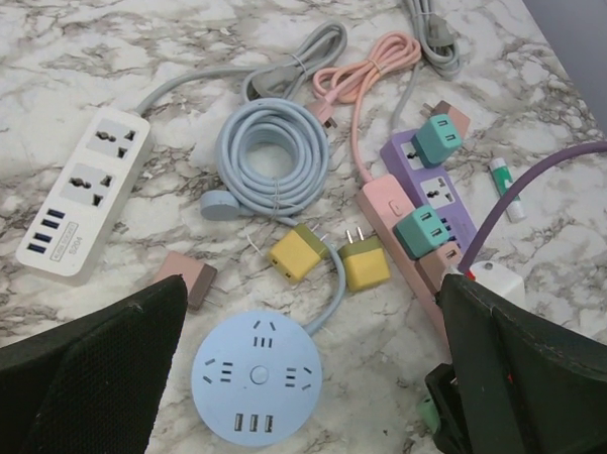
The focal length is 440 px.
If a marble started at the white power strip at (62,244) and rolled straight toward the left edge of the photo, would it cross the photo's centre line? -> no
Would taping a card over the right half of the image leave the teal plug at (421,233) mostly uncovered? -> no
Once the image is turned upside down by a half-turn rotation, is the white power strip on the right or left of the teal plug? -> right
